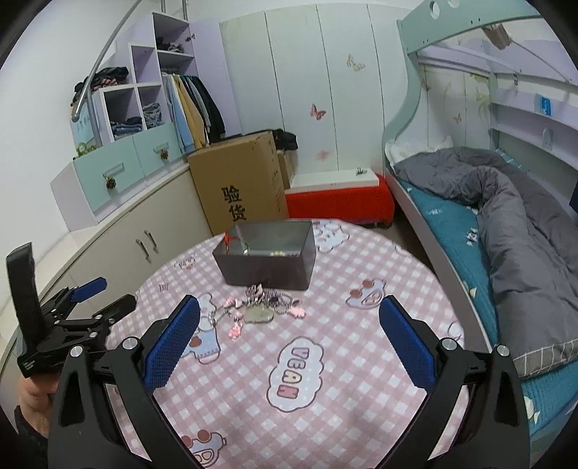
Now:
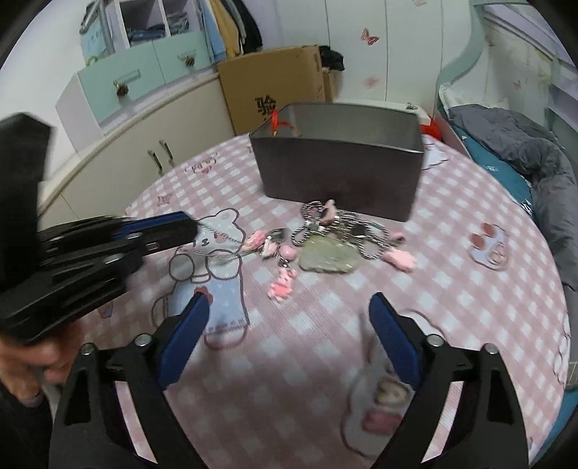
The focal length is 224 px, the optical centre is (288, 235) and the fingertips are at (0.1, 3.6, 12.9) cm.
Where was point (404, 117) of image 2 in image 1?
[306, 225]
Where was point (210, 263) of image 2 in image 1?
[198, 323]
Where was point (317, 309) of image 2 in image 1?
[253, 340]
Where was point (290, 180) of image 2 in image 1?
[238, 276]
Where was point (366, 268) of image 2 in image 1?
[278, 319]
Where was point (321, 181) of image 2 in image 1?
[254, 275]
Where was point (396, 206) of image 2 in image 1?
[299, 283]
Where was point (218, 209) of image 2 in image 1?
[200, 293]
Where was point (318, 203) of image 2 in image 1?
[254, 286]
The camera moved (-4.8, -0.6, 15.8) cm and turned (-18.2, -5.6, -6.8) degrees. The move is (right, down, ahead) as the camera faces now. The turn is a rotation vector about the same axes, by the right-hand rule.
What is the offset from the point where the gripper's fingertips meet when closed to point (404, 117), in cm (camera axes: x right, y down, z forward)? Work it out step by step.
In image 1: (306, 225)
Lens distortion: too large to triangulate
Estimated depth ≈ 18.1 cm
Right of the camera ≈ 11.8 cm
Down from the camera ≈ -11.9 cm
Offset = (right, down, depth) - fingertips = (11.8, -11.9, 18.1) - (0.1, 3.6, 12.9) = (11.7, -15.5, 5.2) cm
If I closed now, would that point be between the fingertips? no
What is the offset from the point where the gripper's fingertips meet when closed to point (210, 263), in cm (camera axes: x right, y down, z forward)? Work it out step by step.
In image 1: (198, 323)
Lens distortion: too large to triangulate
Estimated depth ≈ 17.8 cm
Right of the camera ≈ -6.5 cm
Down from the camera ≈ 2.4 cm
Offset = (right, down, depth) - fingertips = (-6.5, 2.4, 17.8) - (0.1, 3.6, 12.9) = (-6.6, -1.2, 4.9) cm
If I closed now, would that point be between the fingertips? no
